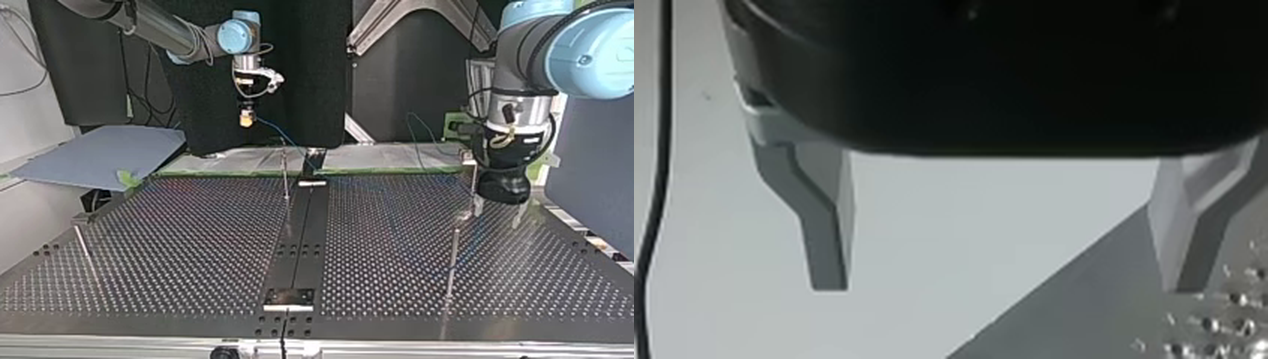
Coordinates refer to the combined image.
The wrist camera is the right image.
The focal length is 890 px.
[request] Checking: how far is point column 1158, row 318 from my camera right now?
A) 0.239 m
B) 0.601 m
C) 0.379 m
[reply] C
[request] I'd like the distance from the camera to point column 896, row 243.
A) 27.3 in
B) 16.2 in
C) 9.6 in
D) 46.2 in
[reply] B
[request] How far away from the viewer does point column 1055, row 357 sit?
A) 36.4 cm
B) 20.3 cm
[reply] A
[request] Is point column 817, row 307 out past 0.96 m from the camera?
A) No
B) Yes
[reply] A
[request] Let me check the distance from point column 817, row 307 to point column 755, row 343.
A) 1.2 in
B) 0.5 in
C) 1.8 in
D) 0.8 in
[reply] A
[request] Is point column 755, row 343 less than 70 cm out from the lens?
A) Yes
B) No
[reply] A
